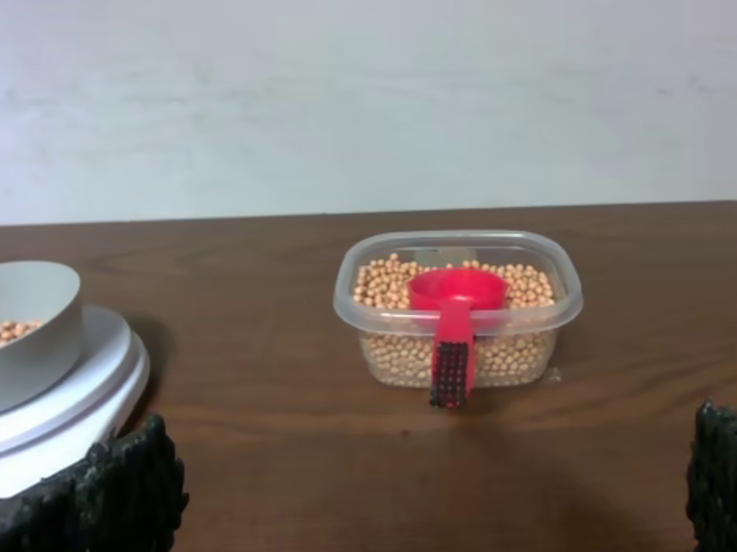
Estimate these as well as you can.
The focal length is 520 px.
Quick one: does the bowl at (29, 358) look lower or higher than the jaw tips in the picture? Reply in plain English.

In the picture, the bowl at (29, 358) appears higher than the jaw tips.

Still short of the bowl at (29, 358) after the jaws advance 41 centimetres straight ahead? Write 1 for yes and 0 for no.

0

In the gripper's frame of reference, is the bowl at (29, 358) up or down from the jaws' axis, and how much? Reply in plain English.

For the arm to point straight at the bowl at (29, 358), its up/down shift in the end effector's frame is 8.4 centimetres down.

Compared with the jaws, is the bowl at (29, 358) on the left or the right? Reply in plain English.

Compared with the jaws, the bowl at (29, 358) is off to the left.

